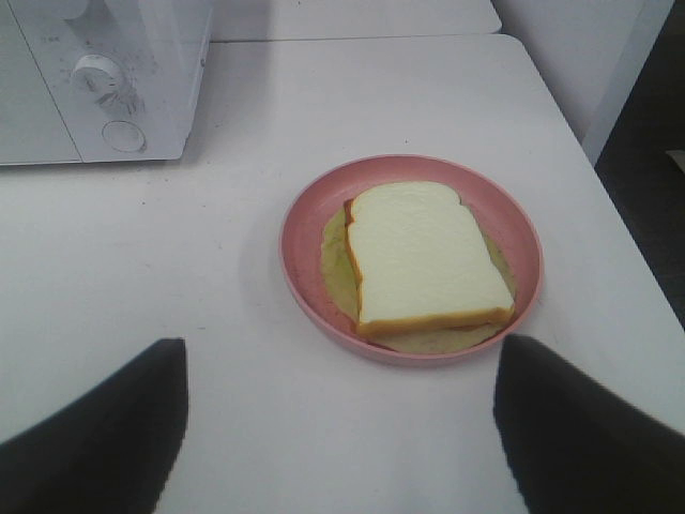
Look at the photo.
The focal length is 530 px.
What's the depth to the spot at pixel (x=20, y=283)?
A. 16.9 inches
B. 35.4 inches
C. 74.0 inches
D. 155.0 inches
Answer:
A
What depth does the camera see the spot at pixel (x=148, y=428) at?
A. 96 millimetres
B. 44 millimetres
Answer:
A
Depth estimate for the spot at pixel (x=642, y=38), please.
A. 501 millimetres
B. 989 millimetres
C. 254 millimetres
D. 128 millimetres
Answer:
A
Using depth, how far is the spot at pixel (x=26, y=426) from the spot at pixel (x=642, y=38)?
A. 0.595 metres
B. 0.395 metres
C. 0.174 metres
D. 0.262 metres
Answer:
A
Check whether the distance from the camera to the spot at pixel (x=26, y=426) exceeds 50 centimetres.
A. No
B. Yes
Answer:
A
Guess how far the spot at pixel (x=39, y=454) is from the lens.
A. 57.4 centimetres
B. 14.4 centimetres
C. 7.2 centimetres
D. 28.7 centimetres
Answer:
C
